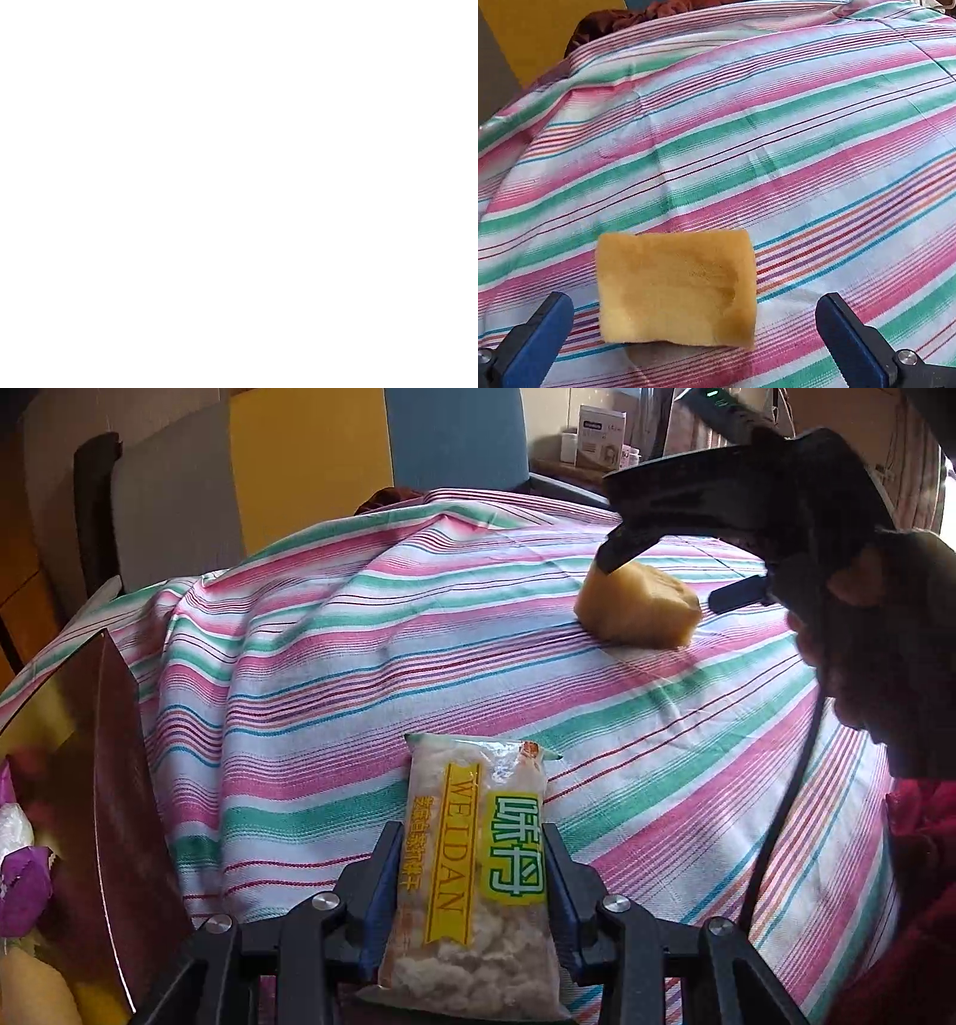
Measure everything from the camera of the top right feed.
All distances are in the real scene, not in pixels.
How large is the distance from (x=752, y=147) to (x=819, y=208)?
0.068m

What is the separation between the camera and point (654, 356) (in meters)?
0.144

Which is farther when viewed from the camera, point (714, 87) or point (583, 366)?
point (714, 87)

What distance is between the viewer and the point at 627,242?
0.427 ft

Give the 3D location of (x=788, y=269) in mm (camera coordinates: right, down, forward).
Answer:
(42, 43, 161)

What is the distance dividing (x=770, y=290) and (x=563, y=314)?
0.109 metres

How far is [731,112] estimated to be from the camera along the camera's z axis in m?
0.233

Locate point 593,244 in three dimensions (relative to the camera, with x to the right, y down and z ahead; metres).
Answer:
(-0.086, 0.035, 0.190)

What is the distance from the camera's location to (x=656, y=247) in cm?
13.1

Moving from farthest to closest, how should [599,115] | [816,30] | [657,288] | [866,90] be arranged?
[816,30] → [599,115] → [866,90] → [657,288]

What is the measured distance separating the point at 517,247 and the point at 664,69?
0.227m

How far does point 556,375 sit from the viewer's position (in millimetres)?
140

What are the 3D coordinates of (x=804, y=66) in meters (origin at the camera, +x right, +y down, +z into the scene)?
(0.087, -0.124, 0.256)

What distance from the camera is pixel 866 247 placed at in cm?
15.9

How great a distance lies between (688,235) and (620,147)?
134 mm

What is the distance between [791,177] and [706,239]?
8.8 centimetres

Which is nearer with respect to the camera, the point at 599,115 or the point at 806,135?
the point at 806,135

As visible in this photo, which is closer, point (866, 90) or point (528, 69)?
point (866, 90)

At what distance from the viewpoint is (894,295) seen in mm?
140

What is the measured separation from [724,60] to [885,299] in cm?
25.5

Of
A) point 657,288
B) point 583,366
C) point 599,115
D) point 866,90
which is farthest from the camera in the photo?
point 599,115

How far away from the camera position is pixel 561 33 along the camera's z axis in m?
0.616

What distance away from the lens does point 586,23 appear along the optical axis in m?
0.432
